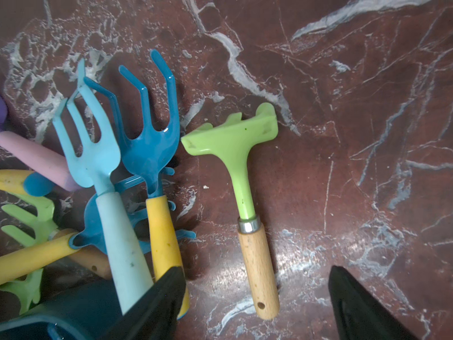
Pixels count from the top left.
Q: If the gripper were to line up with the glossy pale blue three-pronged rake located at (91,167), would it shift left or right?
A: left
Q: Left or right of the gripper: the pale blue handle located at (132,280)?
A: left
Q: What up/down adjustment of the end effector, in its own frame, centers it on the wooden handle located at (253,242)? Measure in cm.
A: 3.2 cm down
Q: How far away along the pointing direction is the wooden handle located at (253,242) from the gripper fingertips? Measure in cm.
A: approx. 5.0 cm
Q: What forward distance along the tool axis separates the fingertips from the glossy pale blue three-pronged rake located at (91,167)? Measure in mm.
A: approx. 94 mm
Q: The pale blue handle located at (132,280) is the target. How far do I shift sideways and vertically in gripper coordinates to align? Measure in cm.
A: 10.1 cm to the left and 5.8 cm down
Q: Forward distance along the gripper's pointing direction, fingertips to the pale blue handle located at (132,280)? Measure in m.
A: approx. 0.037 m
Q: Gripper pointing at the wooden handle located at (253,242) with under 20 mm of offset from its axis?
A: no
